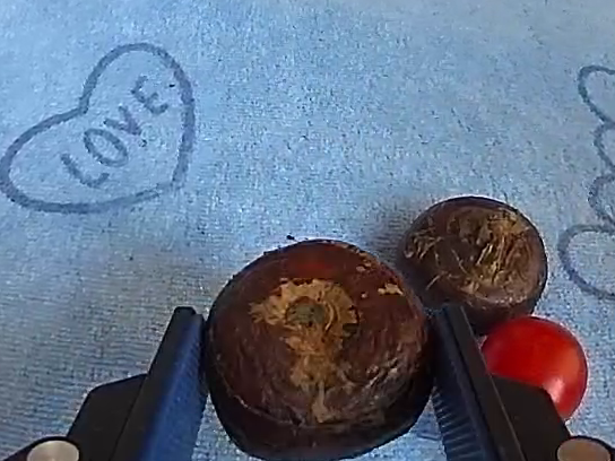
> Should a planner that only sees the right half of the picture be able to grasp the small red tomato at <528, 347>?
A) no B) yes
B)
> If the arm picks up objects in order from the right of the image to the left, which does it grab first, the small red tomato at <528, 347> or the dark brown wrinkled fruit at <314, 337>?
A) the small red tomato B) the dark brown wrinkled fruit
A)
